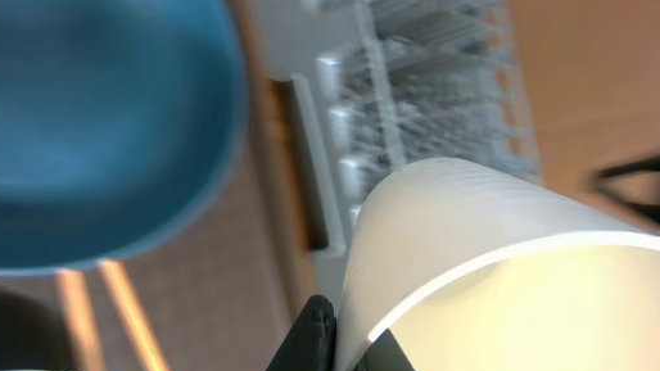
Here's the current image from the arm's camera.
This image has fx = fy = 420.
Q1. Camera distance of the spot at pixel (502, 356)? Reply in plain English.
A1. Somewhere near 11.8 centimeters.

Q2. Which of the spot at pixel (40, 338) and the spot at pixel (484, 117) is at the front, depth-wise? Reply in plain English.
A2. The spot at pixel (40, 338), I think.

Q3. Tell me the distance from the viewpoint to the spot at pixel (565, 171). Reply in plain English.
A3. About 81.2 centimeters from the camera.

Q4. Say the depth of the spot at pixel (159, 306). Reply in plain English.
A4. Depth: 25.0 centimeters.

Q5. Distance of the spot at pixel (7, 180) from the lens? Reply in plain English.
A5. It's 19.2 centimeters away.

